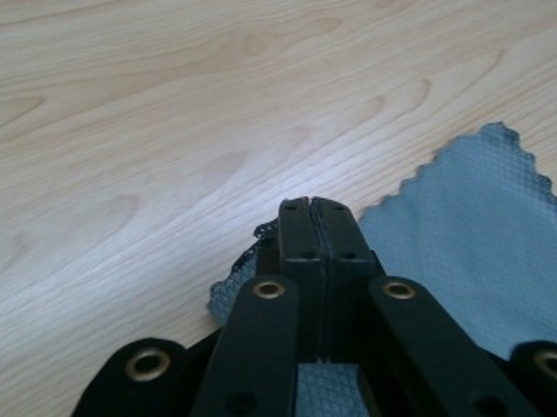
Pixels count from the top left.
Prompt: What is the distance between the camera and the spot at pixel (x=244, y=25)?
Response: Around 20.6 cm

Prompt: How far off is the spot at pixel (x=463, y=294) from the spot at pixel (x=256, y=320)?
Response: Around 12.9 cm

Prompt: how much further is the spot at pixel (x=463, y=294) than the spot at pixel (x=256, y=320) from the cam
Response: Around 9.7 cm

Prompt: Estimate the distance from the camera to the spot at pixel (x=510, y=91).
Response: Around 22.0 cm

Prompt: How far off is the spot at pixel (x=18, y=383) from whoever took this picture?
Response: Around 12.2 cm

